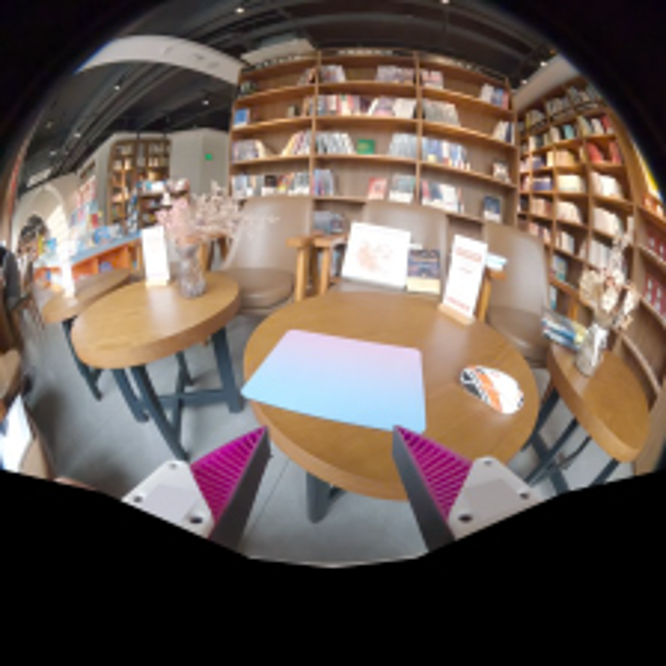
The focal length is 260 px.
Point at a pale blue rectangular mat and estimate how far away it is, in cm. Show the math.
Position in the image: (337, 379)
Edge pixels: (261, 367), (422, 393)
Size in the image = sqrt((422 - 261)^2 + (393 - 367)^2) = 163 px
Actual size: about 26.2 cm
Depth = focal length * actual size / size in the image = 260 * 26.2 / 163 = 41.8 cm
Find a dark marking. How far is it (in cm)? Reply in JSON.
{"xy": [477, 388], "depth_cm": 36.7}
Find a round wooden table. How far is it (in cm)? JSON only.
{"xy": [355, 459], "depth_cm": 27.7}
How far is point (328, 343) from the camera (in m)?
0.494
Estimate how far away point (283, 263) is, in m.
1.304
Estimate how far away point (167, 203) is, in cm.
392.4
